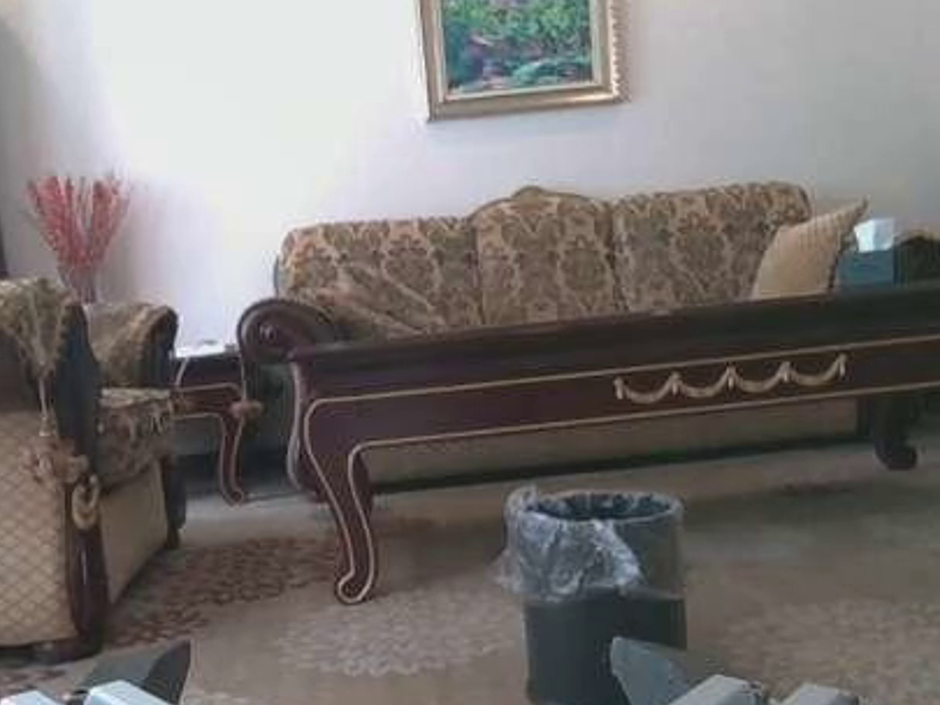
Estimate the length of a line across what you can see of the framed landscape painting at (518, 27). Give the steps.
True span ≈ 76.9 cm
Edge pixels: (423, 36), (615, 18)
Span in the image = √((615 - 423)² + (36 - 18)²) = 193 px
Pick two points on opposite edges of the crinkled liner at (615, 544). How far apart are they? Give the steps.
True span ≈ 21.4 cm
Edge pixels: (507, 544), (678, 544)
Span in the image = 678 - 507 = 171 px
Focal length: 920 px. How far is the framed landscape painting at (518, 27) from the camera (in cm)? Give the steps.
Distance from the camera = focal length · true span / span in the image = 920 · 76.9 / 193 = 366.6 cm
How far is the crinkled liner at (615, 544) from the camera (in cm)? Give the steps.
Distance from the camera = focal length · true span / span in the image = 920 · 21.4 / 171 = 115.1 cm
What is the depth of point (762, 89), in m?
3.683
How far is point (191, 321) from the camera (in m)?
3.762
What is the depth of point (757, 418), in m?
2.828
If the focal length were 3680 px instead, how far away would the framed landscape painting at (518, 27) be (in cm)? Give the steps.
Distance from the camera = focal length · true span / span in the image = 3680 · 76.9 / 193 = 1466.3 cm
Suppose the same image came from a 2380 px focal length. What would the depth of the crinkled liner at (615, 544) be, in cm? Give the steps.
Distance from the camera = focal length · true span / span in the image = 2380 · 21.4 / 171 = 297.8 cm
